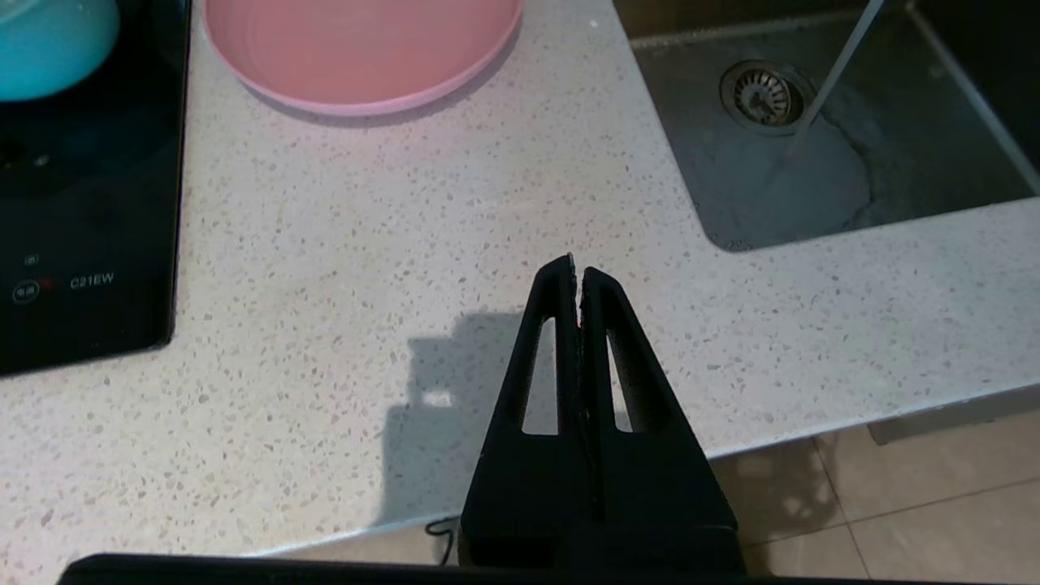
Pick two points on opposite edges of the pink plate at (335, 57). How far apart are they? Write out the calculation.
Physical span ≈ 15.8 cm
Opposite edges: (222, 57), (493, 57)
Span in the image = 493 − 222 = 271 px
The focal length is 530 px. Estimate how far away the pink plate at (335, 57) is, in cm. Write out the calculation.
Depth = focal length × physical span ÷ span in the image = 530 × 15.8 ÷ 271 = 30.9 cm
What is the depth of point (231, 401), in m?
0.255
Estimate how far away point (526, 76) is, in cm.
34.1
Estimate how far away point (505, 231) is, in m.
0.294
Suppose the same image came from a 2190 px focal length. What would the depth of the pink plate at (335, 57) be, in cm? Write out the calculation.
Depth = focal length × physical span ÷ span in the image = 2190 × 15.8 ÷ 271 = 127.7 cm
